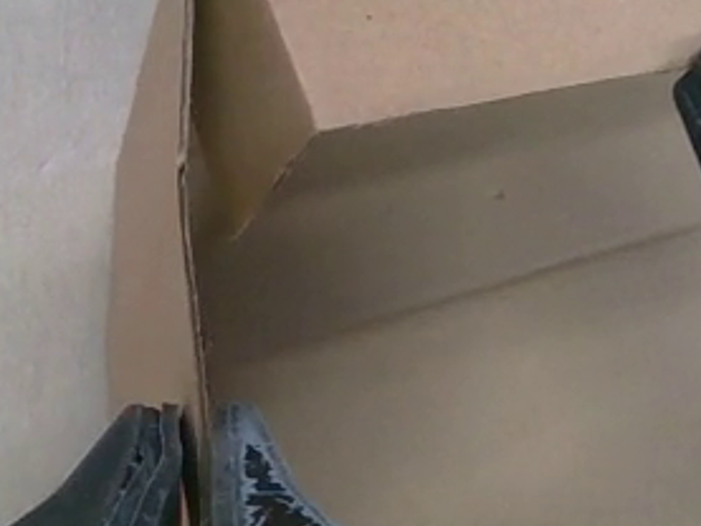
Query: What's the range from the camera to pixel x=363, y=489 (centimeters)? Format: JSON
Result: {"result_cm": 25.5}
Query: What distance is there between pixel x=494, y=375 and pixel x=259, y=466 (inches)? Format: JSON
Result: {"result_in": 6.6}
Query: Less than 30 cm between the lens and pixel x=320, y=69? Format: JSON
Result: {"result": true}
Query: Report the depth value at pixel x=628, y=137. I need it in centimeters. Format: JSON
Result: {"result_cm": 30.5}
